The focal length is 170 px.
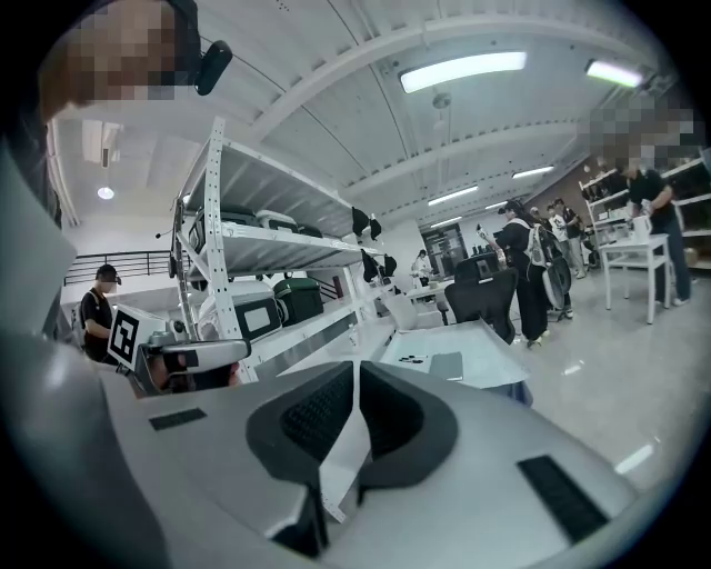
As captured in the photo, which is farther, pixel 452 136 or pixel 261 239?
pixel 452 136

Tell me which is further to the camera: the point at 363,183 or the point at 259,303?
the point at 363,183

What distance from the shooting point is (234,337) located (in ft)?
1.369

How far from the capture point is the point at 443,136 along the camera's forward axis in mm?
1884

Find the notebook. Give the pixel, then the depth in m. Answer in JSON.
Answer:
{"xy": [447, 366], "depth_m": 0.685}

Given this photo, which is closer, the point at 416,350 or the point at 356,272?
the point at 416,350

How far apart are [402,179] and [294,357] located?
4.058m

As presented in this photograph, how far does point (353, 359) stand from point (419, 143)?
2953mm

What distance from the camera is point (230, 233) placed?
46.5 centimetres

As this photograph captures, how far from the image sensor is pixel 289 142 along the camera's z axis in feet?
5.071

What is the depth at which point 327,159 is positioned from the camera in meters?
2.041

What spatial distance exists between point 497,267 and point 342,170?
248.7 cm

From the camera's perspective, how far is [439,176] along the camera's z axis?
294.2cm

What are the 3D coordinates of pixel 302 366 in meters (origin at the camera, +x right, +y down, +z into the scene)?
(-0.412, 0.661, 1.164)

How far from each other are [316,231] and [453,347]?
1.207 metres

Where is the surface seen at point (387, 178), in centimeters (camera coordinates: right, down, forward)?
(51.8, -172.5, 257.2)

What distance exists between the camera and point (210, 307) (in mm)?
508

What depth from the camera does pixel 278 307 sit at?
786mm
